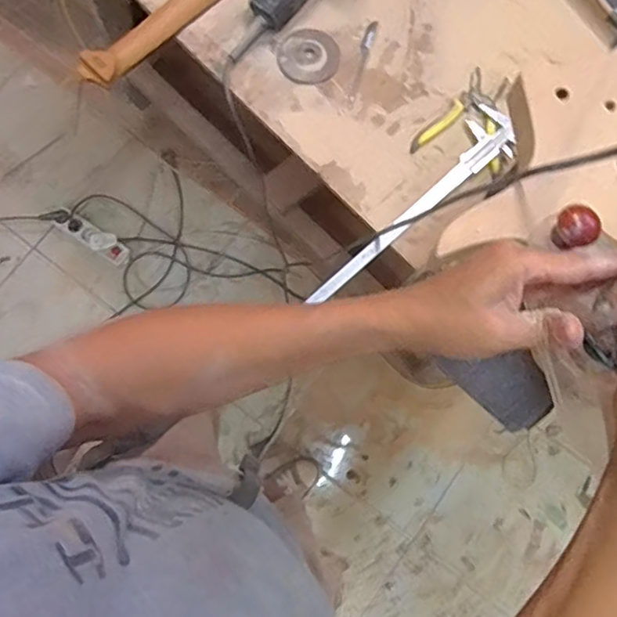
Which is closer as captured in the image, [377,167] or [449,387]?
[377,167]

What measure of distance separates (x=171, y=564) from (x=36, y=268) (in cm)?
129.0

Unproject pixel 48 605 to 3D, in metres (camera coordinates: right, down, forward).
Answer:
(-0.110, 0.126, 0.246)

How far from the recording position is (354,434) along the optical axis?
1.383m

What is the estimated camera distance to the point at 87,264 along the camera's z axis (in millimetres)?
1461

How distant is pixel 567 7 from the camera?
0.833m

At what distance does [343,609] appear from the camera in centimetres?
130.6

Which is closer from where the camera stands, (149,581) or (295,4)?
(149,581)

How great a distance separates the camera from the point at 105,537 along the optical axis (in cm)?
31.7

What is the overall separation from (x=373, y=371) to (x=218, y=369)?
1015 millimetres

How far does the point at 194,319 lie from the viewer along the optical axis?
0.394 m

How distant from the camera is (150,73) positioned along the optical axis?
5.010ft

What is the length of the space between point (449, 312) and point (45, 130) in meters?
1.499

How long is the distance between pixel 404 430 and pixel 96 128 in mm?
1118

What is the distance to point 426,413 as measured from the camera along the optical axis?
54.60 inches

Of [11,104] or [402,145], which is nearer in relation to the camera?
[402,145]

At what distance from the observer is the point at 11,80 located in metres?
1.595

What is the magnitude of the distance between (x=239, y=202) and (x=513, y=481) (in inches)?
37.34

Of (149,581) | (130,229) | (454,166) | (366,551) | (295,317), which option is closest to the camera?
(149,581)

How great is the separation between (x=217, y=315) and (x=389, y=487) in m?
1.096

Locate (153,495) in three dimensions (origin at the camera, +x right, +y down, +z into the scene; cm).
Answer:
(-12.2, 14.6, 45.5)

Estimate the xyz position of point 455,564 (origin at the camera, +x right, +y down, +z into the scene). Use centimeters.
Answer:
(33.6, 58.5, 133.1)

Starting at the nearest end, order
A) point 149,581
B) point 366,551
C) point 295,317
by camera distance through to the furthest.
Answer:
point 149,581 < point 295,317 < point 366,551
